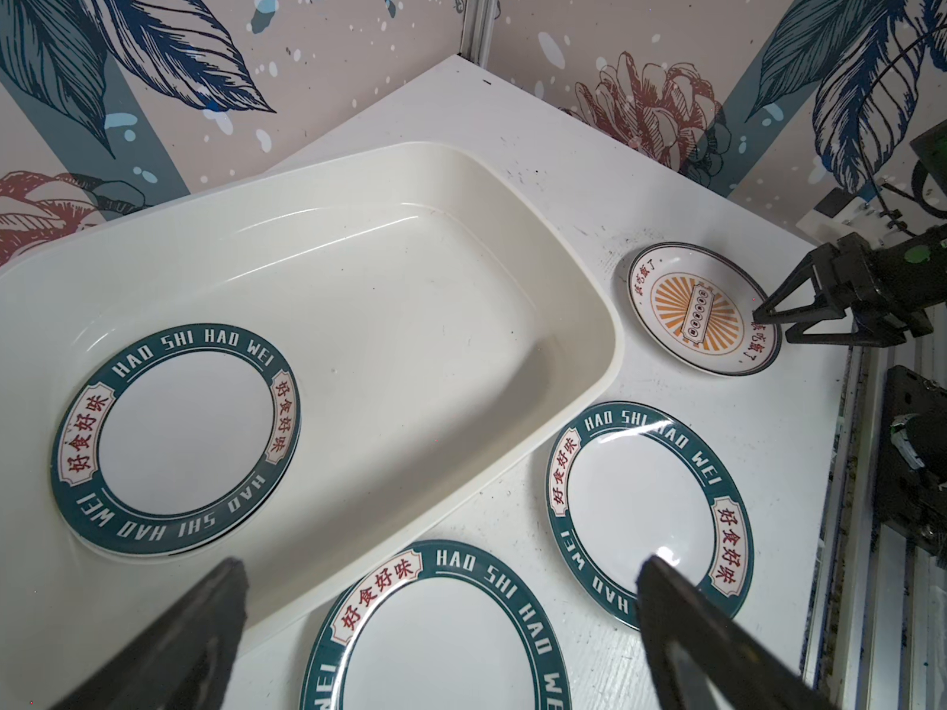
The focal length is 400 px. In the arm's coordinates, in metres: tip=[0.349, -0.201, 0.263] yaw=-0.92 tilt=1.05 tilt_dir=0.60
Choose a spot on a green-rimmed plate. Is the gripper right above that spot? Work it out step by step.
Green-rimmed plate: at (641, 494)
Spot straight below the gripper: (408, 611)
Error right in the picture ≈ 0.208 m
Error up in the picture ≈ 0.083 m
Picture right, in the arm's axes = (cos(yaw), sin(yaw)) = (cos(-0.92), sin(-0.92)) = (0.606, -0.796)
Picture up, in the arm's axes = (-sin(yaw), cos(yaw)) = (0.796, 0.606)
Move = error right × picture right + error up × picture up = 0.208 × (0.606, -0.796) + 0.083 × (0.796, 0.606) = (0.192, -0.115) m
New position = tip + move = (0.349, -0.201) + (0.192, -0.115) = (0.541, -0.316) m
Length of the move = √(0.192² + (-0.115)²) = 0.224 m
Lined up (within 0.02 m)? 0.224 ≥ 0.02, so no
